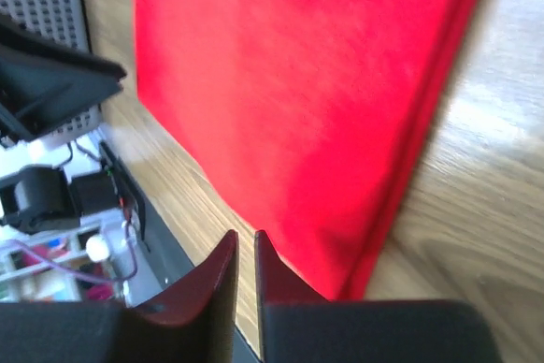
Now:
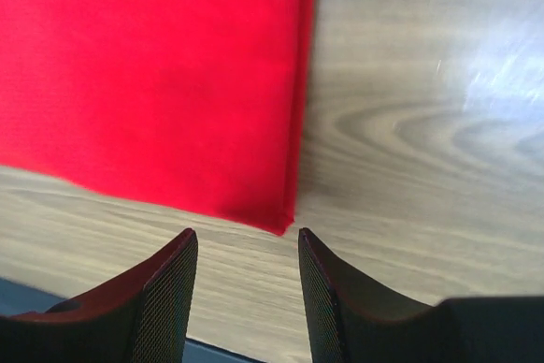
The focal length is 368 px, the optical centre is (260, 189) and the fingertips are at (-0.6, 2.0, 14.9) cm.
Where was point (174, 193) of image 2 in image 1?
[271, 228]
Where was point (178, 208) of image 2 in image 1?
[273, 240]
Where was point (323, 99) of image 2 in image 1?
[416, 215]
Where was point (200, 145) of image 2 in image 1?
[304, 200]
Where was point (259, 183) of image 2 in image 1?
[336, 257]
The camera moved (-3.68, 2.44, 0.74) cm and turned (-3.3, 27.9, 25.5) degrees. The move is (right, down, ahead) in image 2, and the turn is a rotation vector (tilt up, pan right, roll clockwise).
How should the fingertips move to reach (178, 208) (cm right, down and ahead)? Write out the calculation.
Match in image 1: (273, 240)
Lens distortion: small
With the camera's turn undone = (273, 240) rotated by (3.3, -27.9, -25.5) degrees = (108, 253)
Parallax in x = 108 - 178 = -70 px
Pixels from centre = 108 - 260 = -152 px
Depth = (focal length * move right - pixels from centre * move ahead) / parallax = (368 * (-3.68) - (-152) * 0.74) / (-70) = (-1354.24 - (-112.48)) / (-70) = -1241.76 / (-70) = 17.7 cm
Right of the camera = (x - centre x) * depth / focal length = (178 - 260) * 17.7 / 368 = -3.9 cm
Down from the camera = (y - centre y) * depth / focal length = (208 - 189) * 17.7 / 368 = 0.9 cm
Offset = (right, down, depth) - fingertips = (-3.9, 0.9, 17.7) - (-0.6, 2.0, 14.9) = (-3.3, -1.1, 2.8) cm
Would the fingertips close on that exact spot? no
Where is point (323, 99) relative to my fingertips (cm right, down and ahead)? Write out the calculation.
Match in image 1: (416, 215)
Lens distortion: small
With the camera's turn undone = (416, 215) rotated by (3.3, -27.9, -25.5) degrees = (226, 167)
Parallax in x = 226 - 323 = -97 px
Pixels from centre = 226 - 260 = -34 px
Depth = (focal length * move right - pixels from centre * move ahead) / parallax = (368 * (-3.68) - (-34) * 0.74) / (-97) = (-1354.24 - (-25.16)) / (-97) = -1329.08 / (-97) = 13.7 cm
Right of the camera = (x - centre x) * depth / focal length = (323 - 260) * 13.7 / 368 = 2.3 cm
Down from the camera = (y - centre y) * depth / focal length = (99 - 189) * 13.7 / 368 = -3.4 cm
Offset = (right, down, depth) - fingertips = (2.3, -3.4, 13.7) - (-0.6, 2.0, 14.9) = (2.9, -5.4, -1.2) cm
Would the fingertips close on that exact spot? no
